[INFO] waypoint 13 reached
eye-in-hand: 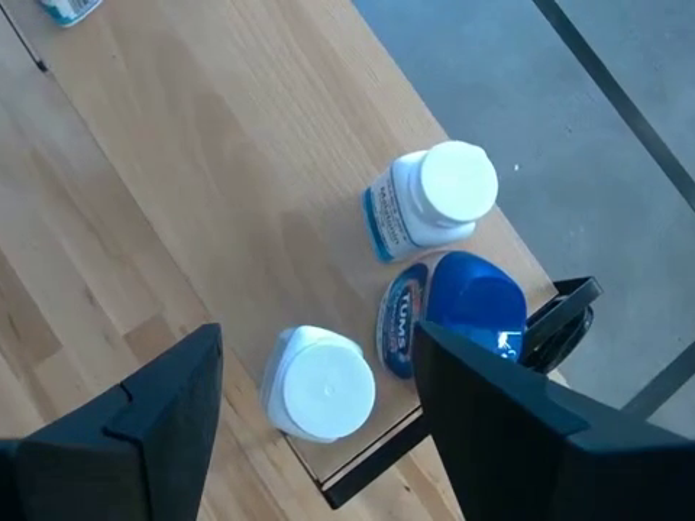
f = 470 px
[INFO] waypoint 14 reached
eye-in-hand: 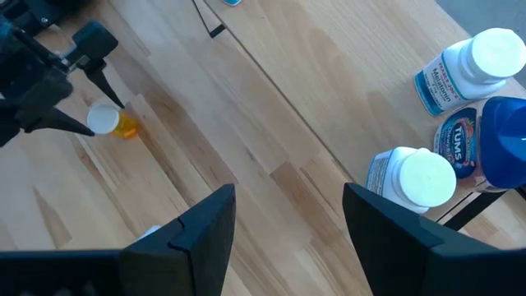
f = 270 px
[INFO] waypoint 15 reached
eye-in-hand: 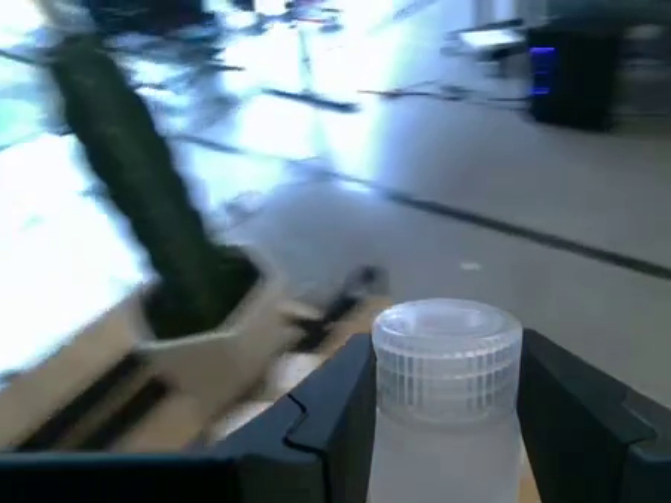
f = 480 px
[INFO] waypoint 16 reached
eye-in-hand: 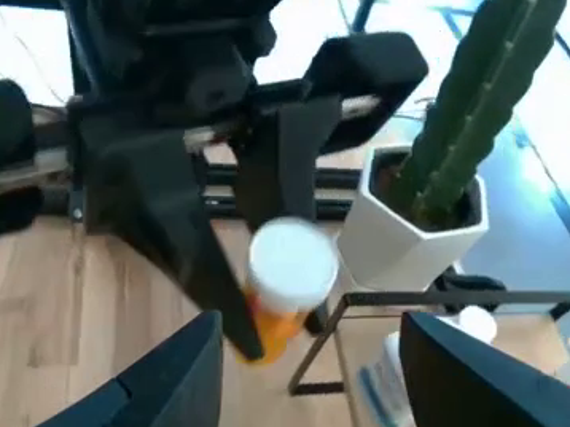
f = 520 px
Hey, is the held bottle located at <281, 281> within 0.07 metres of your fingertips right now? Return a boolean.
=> true
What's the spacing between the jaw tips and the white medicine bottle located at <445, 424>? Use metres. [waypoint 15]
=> ~0.020 metres
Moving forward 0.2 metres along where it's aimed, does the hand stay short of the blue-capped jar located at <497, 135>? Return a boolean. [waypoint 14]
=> false
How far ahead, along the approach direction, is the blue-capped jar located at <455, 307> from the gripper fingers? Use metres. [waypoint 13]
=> ~0.086 metres
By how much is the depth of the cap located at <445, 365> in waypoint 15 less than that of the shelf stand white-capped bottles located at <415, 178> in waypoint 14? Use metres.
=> 0.095 metres
